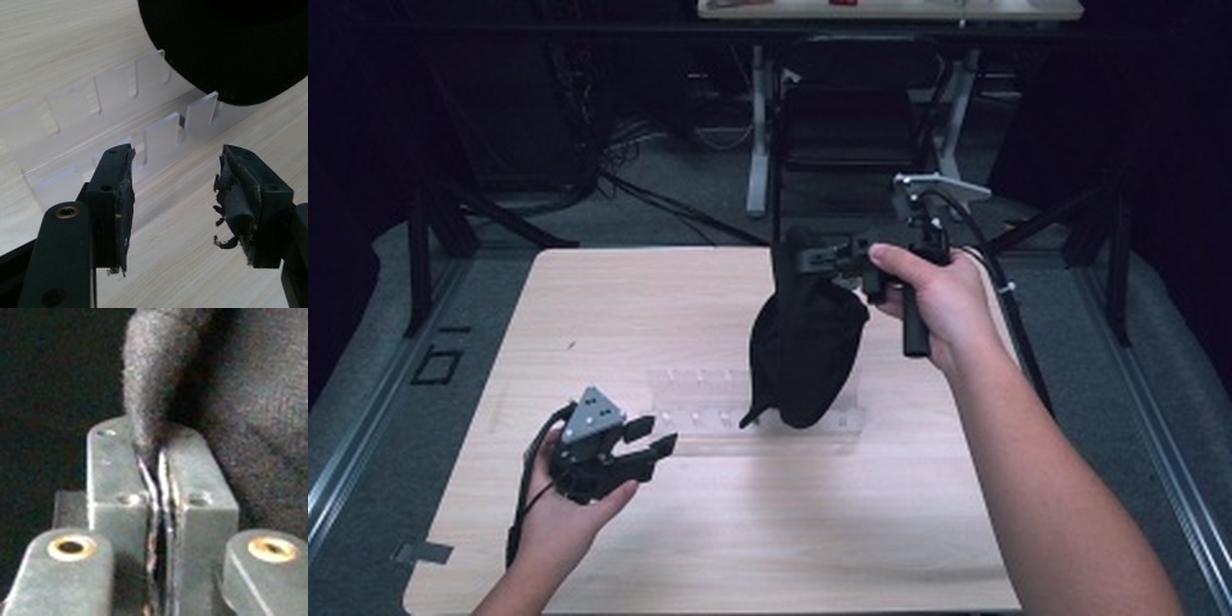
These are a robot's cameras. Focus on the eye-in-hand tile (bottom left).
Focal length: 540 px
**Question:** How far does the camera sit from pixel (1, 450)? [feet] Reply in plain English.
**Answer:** Estimated at 4.1 ft.

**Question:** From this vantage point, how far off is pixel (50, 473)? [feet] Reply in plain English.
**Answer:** Pixel (50, 473) sits about 4.3 ft away.

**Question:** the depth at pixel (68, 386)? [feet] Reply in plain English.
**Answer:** Looks like 4.2 ft.

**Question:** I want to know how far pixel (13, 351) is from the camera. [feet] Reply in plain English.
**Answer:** It's about 3.9 ft away.

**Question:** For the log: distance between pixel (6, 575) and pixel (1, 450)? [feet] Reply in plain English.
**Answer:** I'd say 1.1 ft.

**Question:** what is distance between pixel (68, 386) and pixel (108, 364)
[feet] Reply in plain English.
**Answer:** Just about 0.4 ft.

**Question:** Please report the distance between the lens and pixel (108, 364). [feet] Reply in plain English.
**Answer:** 4.3 ft or so.

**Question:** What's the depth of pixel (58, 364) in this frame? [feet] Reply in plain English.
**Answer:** Roughly 4.1 ft.

